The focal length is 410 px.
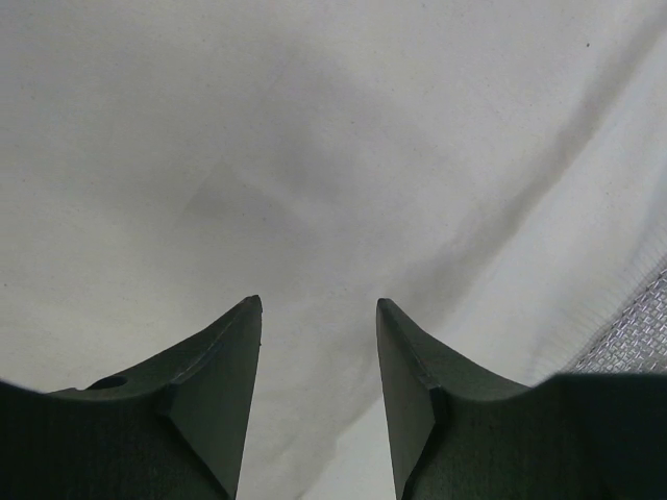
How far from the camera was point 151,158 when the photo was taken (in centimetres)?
16.5

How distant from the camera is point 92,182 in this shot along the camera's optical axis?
164mm

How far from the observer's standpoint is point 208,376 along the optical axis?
0.088m

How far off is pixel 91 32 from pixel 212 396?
0.139 metres

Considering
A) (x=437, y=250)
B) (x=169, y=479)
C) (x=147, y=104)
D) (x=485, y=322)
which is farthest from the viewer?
(x=485, y=322)

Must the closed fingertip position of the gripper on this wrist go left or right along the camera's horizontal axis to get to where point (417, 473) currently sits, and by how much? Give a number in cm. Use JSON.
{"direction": "right", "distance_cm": 2.2}

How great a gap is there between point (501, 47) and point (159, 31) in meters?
0.141

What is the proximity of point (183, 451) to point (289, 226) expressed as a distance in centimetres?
12.3

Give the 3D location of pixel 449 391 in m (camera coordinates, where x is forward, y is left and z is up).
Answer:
(0.066, -0.018, -0.022)

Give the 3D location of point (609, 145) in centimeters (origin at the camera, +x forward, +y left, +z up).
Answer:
(20.7, -13.9, 5.6)

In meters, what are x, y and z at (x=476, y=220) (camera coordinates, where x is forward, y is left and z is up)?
(0.206, -0.071, 0.018)

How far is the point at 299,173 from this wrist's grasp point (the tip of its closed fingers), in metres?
0.063

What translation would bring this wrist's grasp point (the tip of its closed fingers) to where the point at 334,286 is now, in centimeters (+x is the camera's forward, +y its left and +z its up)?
(5.4, -0.5, 0.3)

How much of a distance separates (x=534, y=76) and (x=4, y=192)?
0.230 metres

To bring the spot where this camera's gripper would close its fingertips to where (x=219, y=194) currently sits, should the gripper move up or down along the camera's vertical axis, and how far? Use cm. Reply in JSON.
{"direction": "up", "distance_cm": 4.5}

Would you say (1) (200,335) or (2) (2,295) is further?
(2) (2,295)

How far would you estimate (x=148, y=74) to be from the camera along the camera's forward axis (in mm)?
154

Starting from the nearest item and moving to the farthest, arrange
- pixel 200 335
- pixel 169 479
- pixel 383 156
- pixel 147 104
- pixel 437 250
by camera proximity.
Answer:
pixel 169 479
pixel 200 335
pixel 147 104
pixel 383 156
pixel 437 250

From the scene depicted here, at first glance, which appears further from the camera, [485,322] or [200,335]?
[485,322]

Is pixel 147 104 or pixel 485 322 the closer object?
pixel 147 104

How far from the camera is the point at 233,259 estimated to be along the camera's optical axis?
0.187m

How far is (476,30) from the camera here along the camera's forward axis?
0.569ft

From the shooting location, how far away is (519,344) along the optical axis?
0.795 ft

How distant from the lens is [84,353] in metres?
0.189

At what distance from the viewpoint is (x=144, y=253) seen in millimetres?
178

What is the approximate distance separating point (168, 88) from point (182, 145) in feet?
0.072

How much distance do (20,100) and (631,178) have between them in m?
0.284
